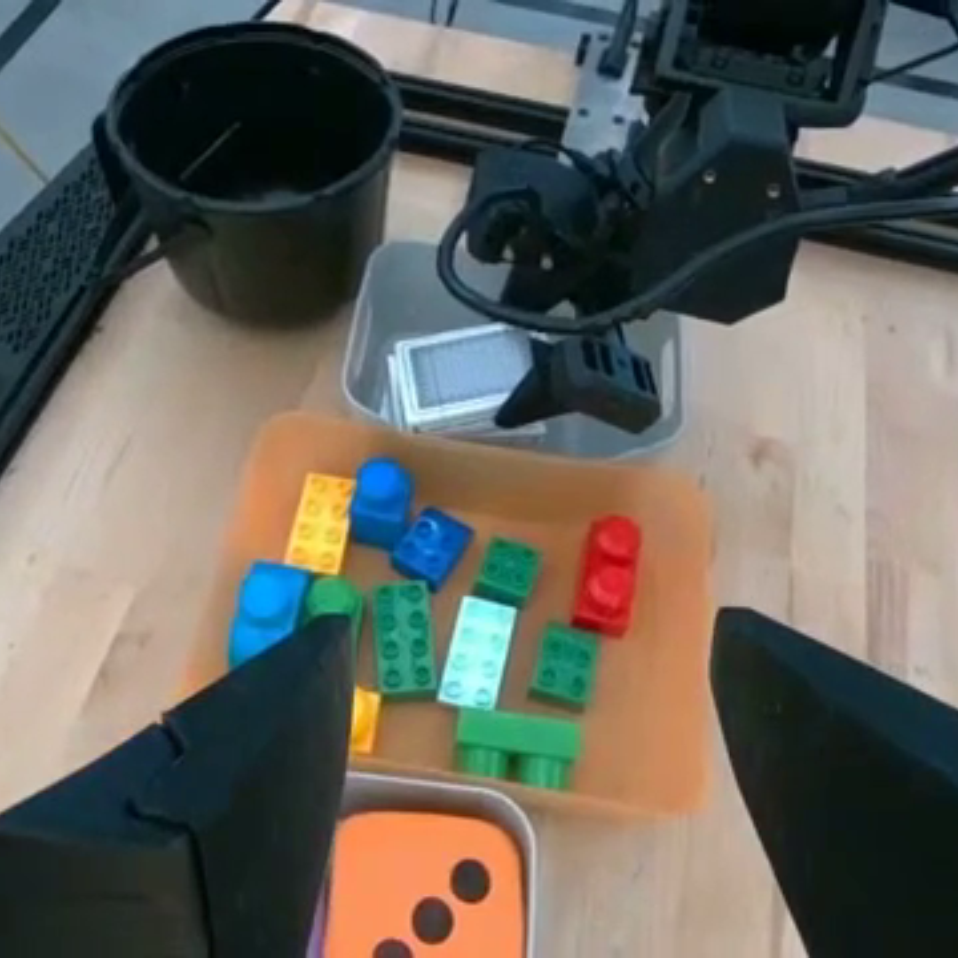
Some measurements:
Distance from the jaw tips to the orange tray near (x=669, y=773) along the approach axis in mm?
286 millimeters
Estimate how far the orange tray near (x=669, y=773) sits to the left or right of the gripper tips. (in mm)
107 millimeters to the right
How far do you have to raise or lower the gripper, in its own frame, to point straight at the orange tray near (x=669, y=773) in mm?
246 millimeters down
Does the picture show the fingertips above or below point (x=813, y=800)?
above
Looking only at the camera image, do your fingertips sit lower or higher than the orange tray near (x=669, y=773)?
higher
